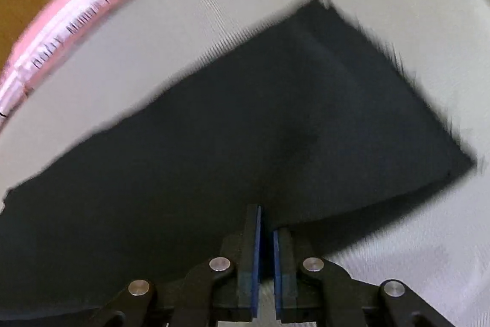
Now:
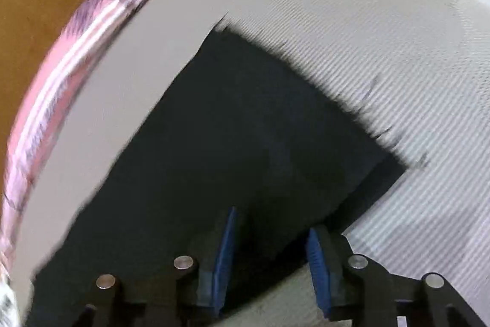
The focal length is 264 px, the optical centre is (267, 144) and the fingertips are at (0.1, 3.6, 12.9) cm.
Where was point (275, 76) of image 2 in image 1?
[363, 64]
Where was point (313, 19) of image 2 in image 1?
[403, 25]
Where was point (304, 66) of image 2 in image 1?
[398, 60]
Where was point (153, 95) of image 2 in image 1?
[211, 39]
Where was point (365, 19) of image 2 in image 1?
[447, 41]
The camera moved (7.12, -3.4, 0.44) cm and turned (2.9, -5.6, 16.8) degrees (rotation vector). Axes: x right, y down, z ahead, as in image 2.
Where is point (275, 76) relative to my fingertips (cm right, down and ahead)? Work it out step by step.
Same point in image 1: (363, 64)
Lens distortion: too large to triangulate
Estimated depth ≈ 17.5 cm
Right of the camera = (x − centre x) × depth ÷ focal length = (275 − 267) × 17.5 ÷ 264 = 0.5 cm
Down from the camera = (y − centre y) × depth ÷ focal length = (76 − 144) × 17.5 ÷ 264 = -4.5 cm
From the fingertips = (right, down, depth) − fingertips = (0.5, -4.5, 17.5) − (0.1, 3.6, 12.9) = (0.4, -8.1, 4.6) cm
Would closing now pinch that exact spot? no
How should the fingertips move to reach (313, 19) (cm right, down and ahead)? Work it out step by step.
Same point in image 1: (403, 25)
Lens distortion: too large to triangulate
Estimated depth ≈ 18.1 cm
Right of the camera ≈ 3.4 cm
Down from the camera ≈ -9.4 cm
From the fingertips = (right, down, depth) − fingertips = (3.4, -9.4, 18.1) − (0.1, 3.6, 12.9) = (3.3, -13.0, 5.2) cm
Would closing now pinch that exact spot? no
